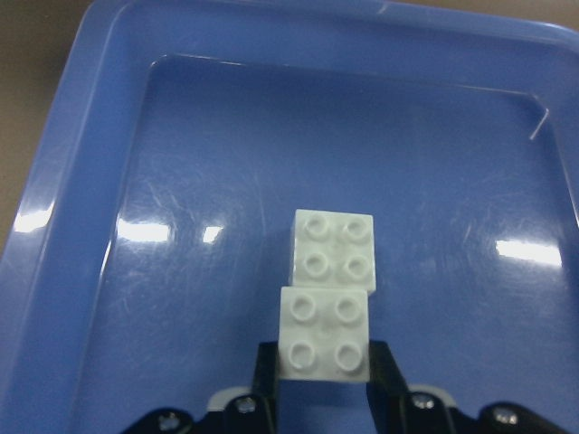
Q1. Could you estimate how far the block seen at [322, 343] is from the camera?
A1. roughly 14.6cm

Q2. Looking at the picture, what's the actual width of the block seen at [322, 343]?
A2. roughly 3.1cm

